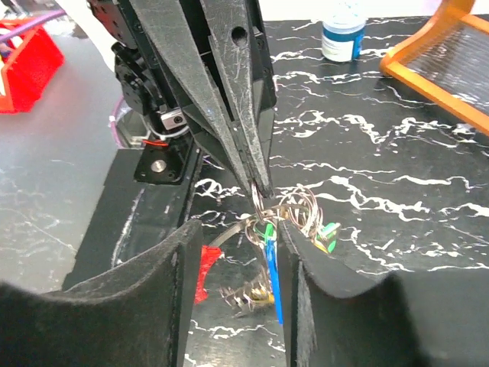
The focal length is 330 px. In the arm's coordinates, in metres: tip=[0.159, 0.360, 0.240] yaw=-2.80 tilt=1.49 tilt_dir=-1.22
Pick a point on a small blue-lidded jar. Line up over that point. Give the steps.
Small blue-lidded jar: pixel (343, 26)
Spot straight below the gripper: (270, 331)
Gap right in the picture ≈ 0.129 m
Gap up in the picture ≈ 0.398 m
Picture right, in the arm's axes = (cos(yaw), sin(yaw)) = (cos(-2.80), sin(-2.80)) = (-0.942, -0.335)
Picture up, in the arm's axes = (-sin(yaw), cos(yaw)) = (0.335, -0.942)
Move = gap right · picture right + gap up · picture up = 0.129 · (-0.942, -0.335) + 0.398 · (0.335, -0.942) = (0.012, -0.418) m
Goal = tip + move = (0.159, 0.360) + (0.012, -0.418) = (0.171, -0.058) m
Distance to move = √(0.012² + (-0.418)²) = 0.418 m
Lined up before the move (within 0.02 m)? 0.418 ≥ 0.02, so no
